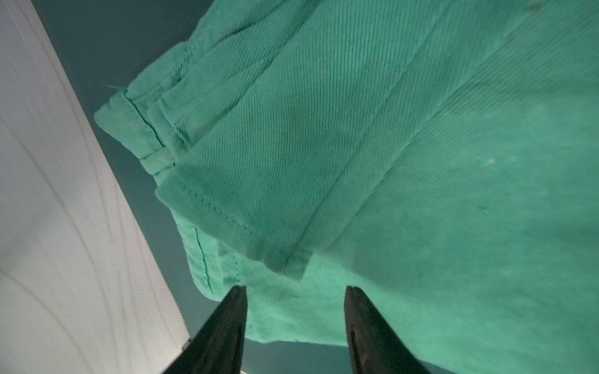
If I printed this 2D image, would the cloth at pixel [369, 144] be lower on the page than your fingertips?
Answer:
No.
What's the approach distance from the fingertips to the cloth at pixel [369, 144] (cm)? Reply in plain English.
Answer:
2.8 cm ahead.
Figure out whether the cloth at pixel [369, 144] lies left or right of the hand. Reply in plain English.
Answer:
It's right for the cloth at pixel [369, 144].
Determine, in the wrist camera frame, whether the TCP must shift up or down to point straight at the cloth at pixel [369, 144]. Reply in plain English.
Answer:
Up, in its own frame.
